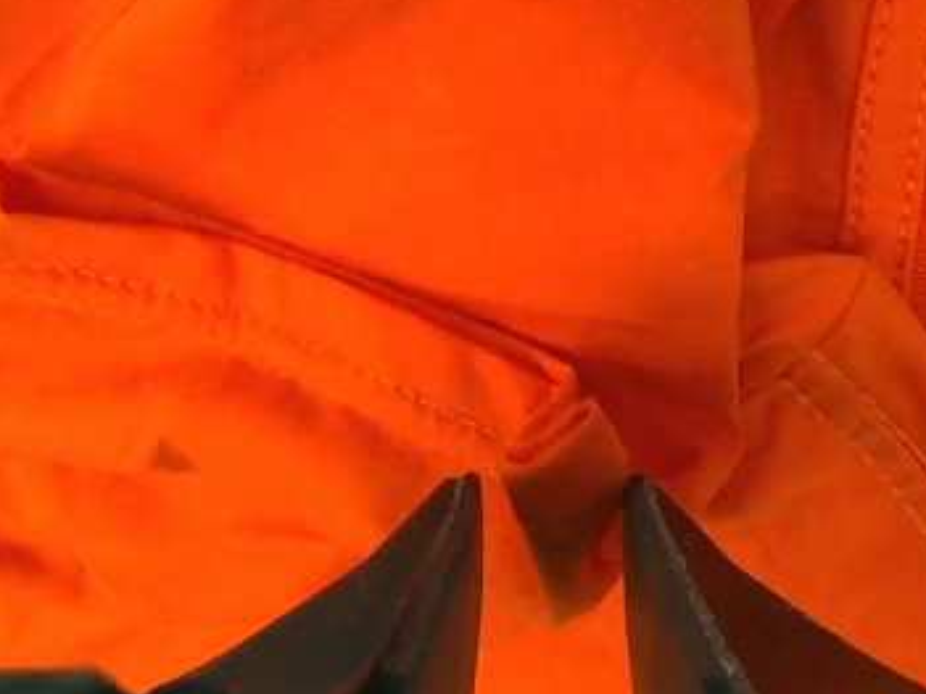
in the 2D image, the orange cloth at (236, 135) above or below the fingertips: Above
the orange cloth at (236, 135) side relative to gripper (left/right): Left
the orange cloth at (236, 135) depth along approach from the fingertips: 52 mm
